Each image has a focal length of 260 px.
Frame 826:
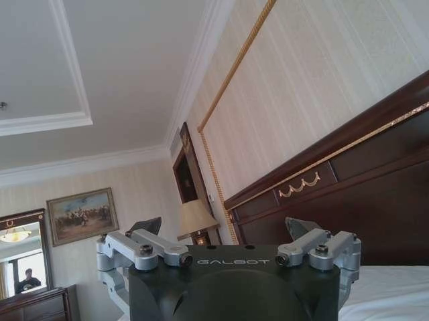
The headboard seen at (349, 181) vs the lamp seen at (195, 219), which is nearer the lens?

The headboard.

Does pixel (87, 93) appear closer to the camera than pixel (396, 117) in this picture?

No.

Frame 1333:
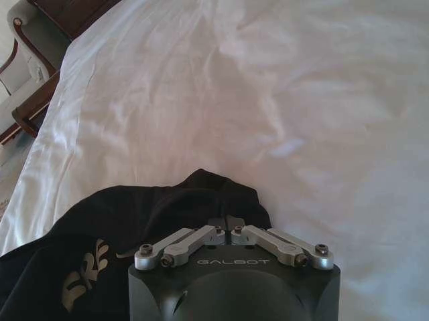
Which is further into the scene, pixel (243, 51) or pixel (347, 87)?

Pixel (243, 51).

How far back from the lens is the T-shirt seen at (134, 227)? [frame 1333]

0.30 m.

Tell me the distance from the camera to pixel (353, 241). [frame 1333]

0.21 m.

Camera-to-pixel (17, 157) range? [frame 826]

3.20 m.

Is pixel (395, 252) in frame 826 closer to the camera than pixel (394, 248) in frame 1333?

No.

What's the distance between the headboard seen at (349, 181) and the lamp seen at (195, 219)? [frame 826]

1.67 m.

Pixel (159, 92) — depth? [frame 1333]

0.51 m.

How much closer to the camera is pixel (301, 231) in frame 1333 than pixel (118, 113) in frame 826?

2.71 m.

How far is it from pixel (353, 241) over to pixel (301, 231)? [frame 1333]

0.04 m.

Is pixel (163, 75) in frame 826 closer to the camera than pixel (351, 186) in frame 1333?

No.

